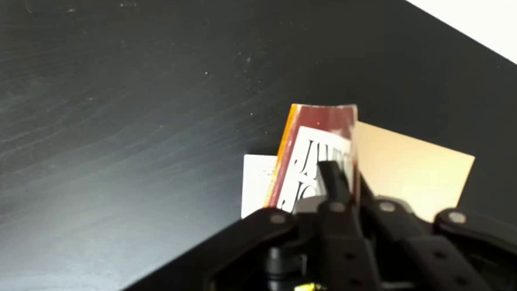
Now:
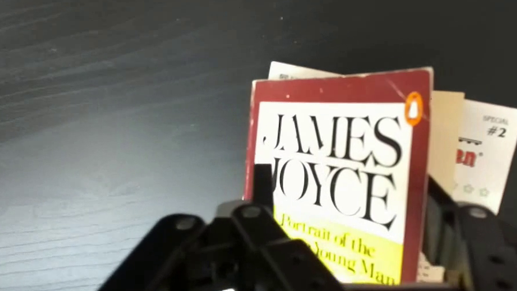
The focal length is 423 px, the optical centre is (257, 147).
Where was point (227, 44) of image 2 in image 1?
[207, 141]
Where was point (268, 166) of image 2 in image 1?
moved
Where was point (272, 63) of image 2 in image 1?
[245, 156]
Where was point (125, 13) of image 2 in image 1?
[114, 126]
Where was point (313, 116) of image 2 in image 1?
moved
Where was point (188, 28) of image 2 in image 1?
[172, 132]
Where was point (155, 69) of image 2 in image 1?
[147, 171]
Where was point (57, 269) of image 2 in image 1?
out of view
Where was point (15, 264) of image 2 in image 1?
out of view
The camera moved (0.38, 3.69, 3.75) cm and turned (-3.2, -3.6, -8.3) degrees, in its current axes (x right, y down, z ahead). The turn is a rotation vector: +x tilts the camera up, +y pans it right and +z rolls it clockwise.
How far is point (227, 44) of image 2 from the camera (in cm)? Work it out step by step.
Same point in image 1: (207, 141)
Lens distortion: small
With the camera's turn undone = (207, 141) rotated by (3.2, 3.6, 8.3) degrees = (237, 112)
Disparity in y = 112 - 44 = 68 px
Pixels from centre = 112 - 147 = -35 px
Depth = (focal length · move down - pixels from centre · move ahead) / disparity = (423 · 3.69 - (-35) · 3.75) / 68 = (1560.87 - (-131.25)) / 68 = 1692.12 / 68 = 24.9 cm
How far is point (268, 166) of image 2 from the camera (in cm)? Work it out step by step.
Same point in image 1: it moved, so can't triangulate
Estimated depth ≈ 15.8 cm
